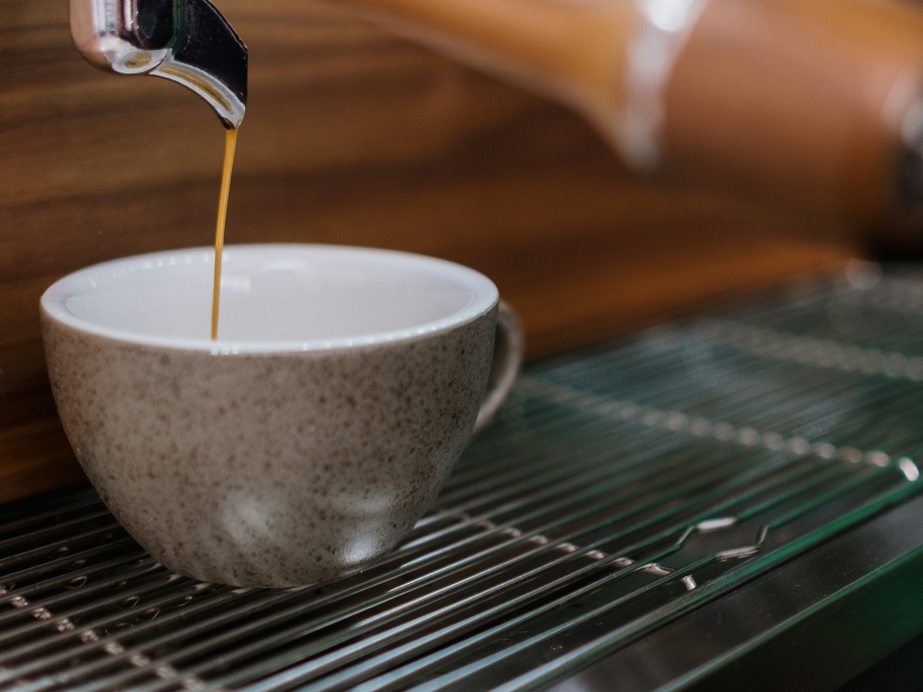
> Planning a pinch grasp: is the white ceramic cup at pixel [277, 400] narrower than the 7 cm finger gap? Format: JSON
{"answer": false}
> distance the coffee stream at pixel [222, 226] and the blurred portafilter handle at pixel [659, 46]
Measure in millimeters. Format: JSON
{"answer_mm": 157}
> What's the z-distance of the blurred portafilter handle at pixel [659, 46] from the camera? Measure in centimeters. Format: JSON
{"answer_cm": 25.1}
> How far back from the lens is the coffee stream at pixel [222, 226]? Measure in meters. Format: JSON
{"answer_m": 0.383}
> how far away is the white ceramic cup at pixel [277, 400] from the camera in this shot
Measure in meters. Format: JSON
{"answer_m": 0.336}
